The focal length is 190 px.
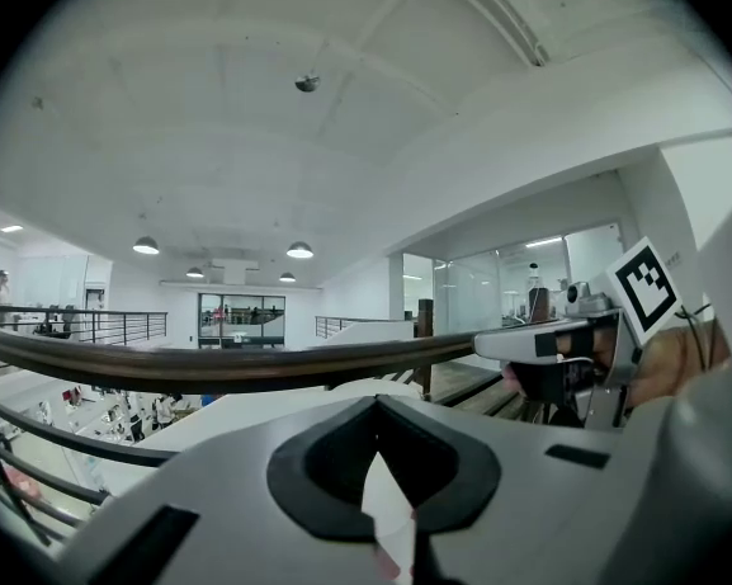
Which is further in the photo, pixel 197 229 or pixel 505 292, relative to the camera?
pixel 197 229

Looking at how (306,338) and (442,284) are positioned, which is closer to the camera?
(442,284)

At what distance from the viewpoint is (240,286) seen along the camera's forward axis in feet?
17.592

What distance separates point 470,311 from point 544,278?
1686 mm

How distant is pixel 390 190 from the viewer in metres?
2.938

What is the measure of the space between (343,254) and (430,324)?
2.935 metres

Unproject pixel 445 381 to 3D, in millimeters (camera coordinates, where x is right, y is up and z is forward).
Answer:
(1308, -1458, 2821)

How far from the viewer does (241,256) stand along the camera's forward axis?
541.1 centimetres

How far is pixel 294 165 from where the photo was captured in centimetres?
284.1

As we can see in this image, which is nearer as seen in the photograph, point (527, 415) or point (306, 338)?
point (527, 415)

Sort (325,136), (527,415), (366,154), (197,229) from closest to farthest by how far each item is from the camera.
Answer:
(527,415), (325,136), (366,154), (197,229)

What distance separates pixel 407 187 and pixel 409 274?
1.906 metres

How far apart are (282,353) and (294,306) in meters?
5.735

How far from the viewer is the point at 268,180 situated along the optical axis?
121.08 inches

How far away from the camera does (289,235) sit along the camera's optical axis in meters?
4.985

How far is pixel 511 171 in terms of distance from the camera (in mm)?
1292

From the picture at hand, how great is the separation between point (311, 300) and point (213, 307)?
3189 millimetres

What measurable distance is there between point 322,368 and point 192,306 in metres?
7.016

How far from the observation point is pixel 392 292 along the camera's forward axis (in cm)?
350.3

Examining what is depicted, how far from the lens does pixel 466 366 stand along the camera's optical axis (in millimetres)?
3544

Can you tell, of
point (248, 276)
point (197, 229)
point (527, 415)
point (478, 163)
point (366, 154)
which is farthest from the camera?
point (248, 276)

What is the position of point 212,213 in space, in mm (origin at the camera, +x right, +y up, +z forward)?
(-3576, 1853, 3632)

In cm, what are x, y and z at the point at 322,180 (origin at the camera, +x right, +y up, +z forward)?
(-81.2, 209.4, 327.5)
